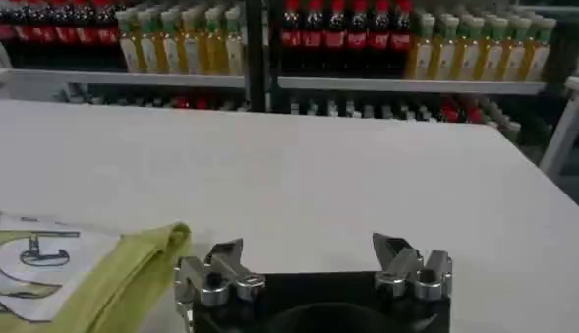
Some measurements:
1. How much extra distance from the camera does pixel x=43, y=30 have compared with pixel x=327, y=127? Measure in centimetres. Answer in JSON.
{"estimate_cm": 54.3}
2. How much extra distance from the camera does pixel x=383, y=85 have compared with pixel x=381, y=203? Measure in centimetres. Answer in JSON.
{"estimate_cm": 69.7}
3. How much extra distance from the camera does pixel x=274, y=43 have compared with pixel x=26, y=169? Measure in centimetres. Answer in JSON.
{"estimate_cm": 63.0}
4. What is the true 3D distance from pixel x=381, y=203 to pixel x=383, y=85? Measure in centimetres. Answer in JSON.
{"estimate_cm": 79.2}
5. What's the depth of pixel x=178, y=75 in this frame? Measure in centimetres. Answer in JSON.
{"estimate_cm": 113.8}
